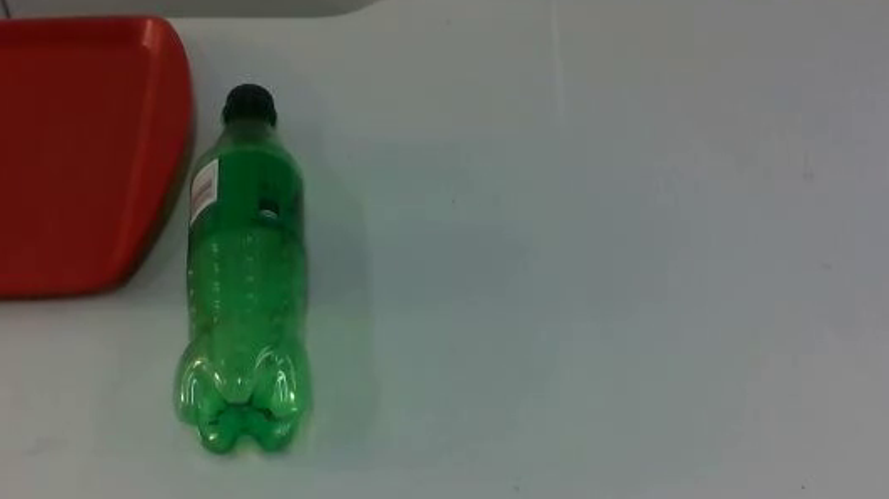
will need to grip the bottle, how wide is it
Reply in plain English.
I'd estimate 5.7 cm.
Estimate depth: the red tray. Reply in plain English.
Roughly 62.4 cm from the viewpoint.
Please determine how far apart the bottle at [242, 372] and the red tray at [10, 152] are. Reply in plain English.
Approximately 27.3 cm.
